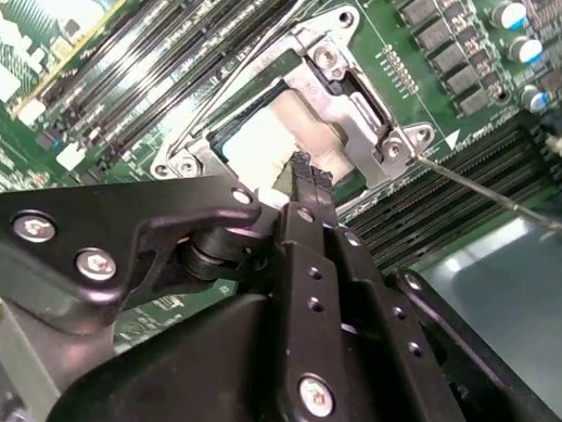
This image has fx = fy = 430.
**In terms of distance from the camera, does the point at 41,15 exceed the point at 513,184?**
No.

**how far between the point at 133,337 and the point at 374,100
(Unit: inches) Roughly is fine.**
Approx. 7 inches.

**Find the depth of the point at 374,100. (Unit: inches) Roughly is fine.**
Approx. 6 inches.

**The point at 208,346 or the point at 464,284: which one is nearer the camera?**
The point at 208,346.

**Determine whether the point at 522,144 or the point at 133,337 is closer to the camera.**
The point at 522,144.

